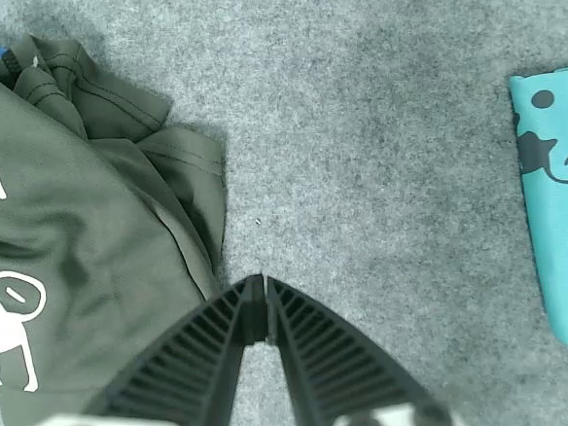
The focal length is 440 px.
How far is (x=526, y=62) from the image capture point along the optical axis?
252 mm

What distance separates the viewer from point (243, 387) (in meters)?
0.272

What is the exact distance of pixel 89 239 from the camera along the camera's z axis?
22.3 cm

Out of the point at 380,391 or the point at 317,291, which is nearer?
the point at 380,391

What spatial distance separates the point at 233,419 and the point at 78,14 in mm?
264

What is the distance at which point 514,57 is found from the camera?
252mm

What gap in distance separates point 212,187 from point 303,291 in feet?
0.274

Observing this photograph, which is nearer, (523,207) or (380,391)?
(380,391)

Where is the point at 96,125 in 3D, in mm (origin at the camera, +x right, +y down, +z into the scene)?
(-104, -48, 245)

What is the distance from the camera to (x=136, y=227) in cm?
22.6

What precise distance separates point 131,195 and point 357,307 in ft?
0.477

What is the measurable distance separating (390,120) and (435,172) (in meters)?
0.041

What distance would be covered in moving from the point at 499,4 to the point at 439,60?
1.81 inches

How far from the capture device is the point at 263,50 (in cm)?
26.0

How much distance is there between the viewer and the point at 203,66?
0.863 ft

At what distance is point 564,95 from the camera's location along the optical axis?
0.235 meters

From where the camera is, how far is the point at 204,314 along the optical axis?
112 mm

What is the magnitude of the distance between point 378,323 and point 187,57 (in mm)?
197

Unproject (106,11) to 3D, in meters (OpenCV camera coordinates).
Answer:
(-0.106, -0.120, 0.264)

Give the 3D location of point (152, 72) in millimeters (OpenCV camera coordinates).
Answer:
(-79, -84, 265)
